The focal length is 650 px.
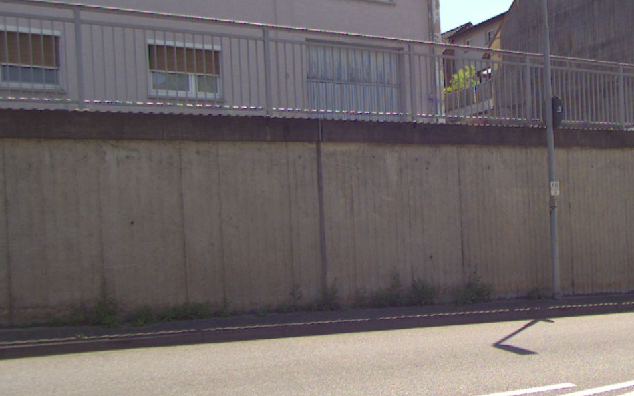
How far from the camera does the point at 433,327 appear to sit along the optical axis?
28.5 ft

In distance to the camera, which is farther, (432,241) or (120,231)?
(432,241)

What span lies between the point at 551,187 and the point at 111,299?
285 inches

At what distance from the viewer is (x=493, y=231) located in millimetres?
11096

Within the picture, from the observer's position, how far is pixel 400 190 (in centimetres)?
1041

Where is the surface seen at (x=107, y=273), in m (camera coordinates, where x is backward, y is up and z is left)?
(-8.75, -0.93, 2.60)

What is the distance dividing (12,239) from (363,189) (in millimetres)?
4669

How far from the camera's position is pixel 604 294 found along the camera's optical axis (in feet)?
36.8

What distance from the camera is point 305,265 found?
9769 mm

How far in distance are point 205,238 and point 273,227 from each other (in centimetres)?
95

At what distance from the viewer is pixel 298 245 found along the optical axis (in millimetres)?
9701

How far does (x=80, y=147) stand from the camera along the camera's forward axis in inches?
341

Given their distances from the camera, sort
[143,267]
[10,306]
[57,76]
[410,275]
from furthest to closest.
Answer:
[57,76]
[410,275]
[143,267]
[10,306]

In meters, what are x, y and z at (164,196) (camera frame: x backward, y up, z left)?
(-9.03, 0.01, 1.96)

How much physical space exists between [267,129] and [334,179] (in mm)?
1257

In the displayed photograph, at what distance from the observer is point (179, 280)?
29.8 feet

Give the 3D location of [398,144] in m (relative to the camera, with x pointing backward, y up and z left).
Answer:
(-10.44, 0.82, -1.31)

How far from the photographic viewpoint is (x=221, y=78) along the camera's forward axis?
17080mm

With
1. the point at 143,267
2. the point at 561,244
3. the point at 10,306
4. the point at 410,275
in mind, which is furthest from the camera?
the point at 561,244

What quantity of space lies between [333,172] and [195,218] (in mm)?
2127

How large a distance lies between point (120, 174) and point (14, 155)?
3.85 ft

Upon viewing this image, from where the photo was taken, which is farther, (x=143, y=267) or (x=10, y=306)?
(x=143, y=267)

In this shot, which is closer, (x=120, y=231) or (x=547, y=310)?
(x=120, y=231)
